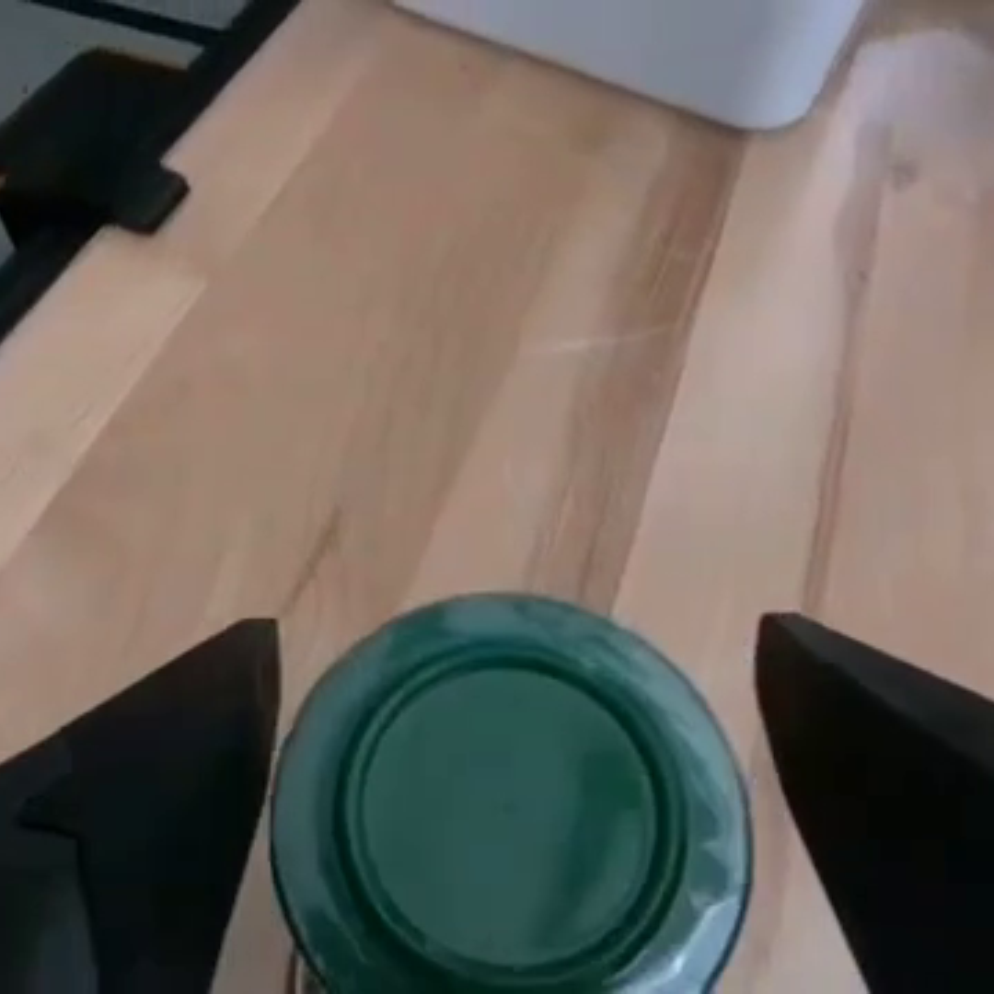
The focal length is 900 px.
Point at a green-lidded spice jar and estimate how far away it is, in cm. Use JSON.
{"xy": [514, 818], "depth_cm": 8.3}
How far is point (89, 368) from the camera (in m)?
0.249
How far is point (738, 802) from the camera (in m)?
0.085
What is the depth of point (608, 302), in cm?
26.8
